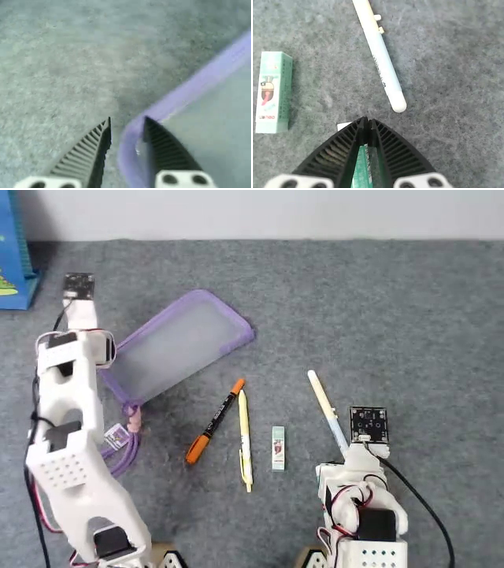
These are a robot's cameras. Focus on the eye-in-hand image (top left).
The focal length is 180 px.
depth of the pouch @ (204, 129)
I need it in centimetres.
12.7 cm.
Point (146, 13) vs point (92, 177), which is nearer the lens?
Point (92, 177).
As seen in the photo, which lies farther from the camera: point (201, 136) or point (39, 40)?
Point (39, 40).
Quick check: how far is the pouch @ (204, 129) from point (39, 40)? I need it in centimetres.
14.9 cm.
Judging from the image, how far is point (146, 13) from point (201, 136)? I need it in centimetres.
10.2 cm.
